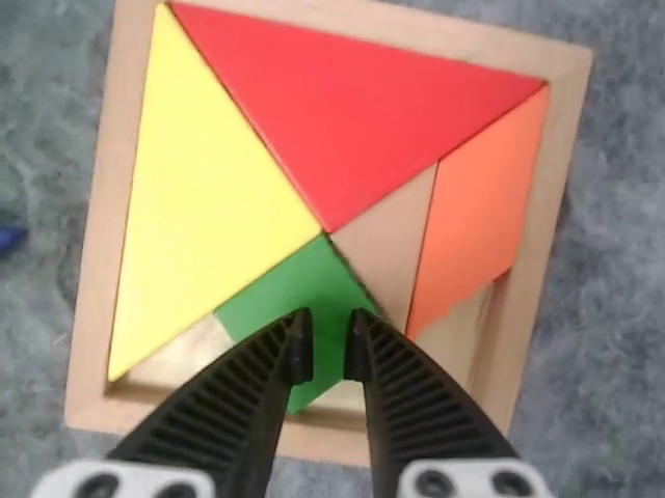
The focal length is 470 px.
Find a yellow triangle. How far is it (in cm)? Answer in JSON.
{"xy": [218, 215], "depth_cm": 12.7}
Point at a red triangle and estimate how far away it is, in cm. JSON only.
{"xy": [354, 116], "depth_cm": 12.6}
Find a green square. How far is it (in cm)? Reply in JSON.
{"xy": [313, 279], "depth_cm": 12.9}
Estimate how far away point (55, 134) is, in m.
0.13
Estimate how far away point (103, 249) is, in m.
0.12
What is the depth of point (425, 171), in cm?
13.0
